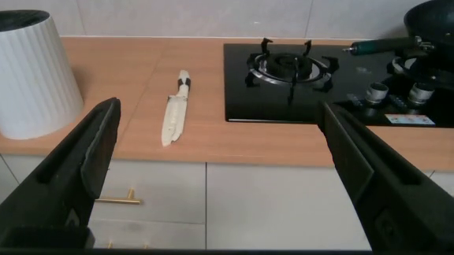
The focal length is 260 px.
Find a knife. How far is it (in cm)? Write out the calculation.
Pixel: (173, 128)
Edges: (166, 107), (185, 110)
Apparent size = sqrt((185 - 166)^2 + (110 - 107)^2) = 19 px
True size ≈ 3.7 cm
Depth = focal length * true size / apparent size = 260 * 3.7 / 19 = 50.6 cm
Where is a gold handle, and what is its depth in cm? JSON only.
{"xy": [128, 200], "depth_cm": 56.1}
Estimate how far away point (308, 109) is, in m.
0.514
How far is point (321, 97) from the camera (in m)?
0.544
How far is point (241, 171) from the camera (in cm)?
49.4
